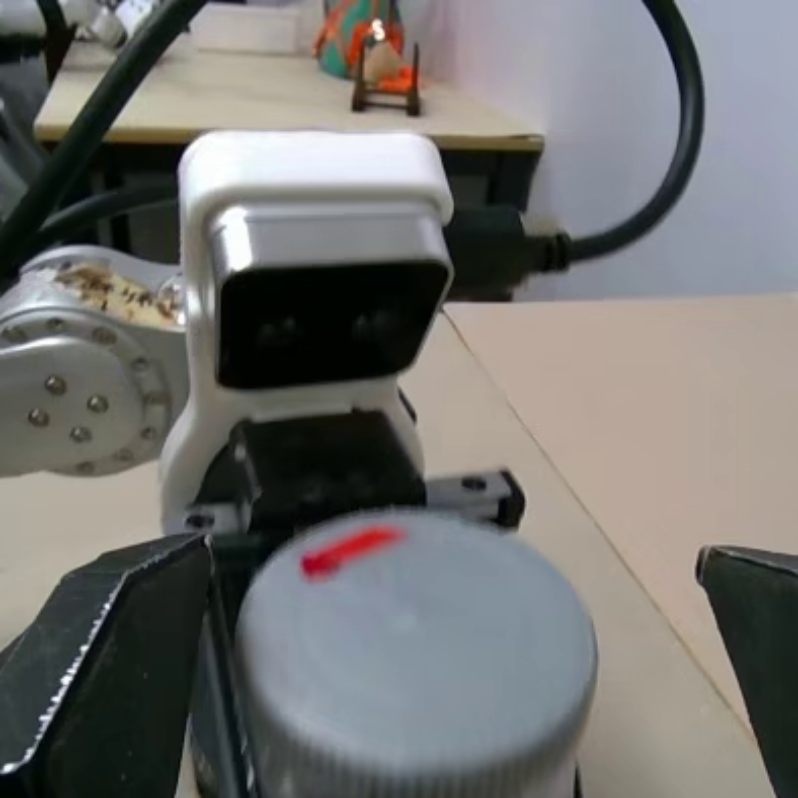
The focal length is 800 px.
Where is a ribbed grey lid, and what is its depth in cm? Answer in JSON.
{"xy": [420, 673], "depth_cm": 10.0}
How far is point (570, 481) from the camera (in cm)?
49.9
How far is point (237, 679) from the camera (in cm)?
10.6
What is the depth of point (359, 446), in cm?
16.7
